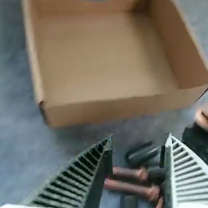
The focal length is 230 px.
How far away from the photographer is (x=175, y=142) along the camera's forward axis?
111mm

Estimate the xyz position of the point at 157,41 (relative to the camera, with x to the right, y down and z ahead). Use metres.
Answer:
(0.081, -0.093, 0.343)

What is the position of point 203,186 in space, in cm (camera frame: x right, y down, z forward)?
(3.8, 3.1, 8.5)

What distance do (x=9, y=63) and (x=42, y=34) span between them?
60mm

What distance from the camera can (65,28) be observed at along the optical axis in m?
0.337

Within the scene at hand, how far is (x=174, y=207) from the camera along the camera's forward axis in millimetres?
75

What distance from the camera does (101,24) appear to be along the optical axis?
0.347 m

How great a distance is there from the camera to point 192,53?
26.7cm

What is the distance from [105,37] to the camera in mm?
337

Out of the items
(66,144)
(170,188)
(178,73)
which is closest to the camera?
(170,188)

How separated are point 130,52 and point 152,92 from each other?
69 millimetres

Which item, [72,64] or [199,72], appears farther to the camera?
[72,64]

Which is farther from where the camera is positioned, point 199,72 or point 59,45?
point 59,45

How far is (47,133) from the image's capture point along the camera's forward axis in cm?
26.4

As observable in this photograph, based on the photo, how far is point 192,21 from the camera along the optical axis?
14.56 inches

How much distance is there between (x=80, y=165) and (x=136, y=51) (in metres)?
0.255

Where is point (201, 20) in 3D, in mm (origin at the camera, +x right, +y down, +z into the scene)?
(160, -137, 372)

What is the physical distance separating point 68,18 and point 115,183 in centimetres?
24.3

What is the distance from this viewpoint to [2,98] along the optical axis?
28.0 cm

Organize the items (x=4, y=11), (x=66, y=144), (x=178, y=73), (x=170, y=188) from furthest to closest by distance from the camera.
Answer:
1. (x=4, y=11)
2. (x=178, y=73)
3. (x=66, y=144)
4. (x=170, y=188)

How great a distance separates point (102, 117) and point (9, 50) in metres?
0.156

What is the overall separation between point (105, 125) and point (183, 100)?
3.78 inches
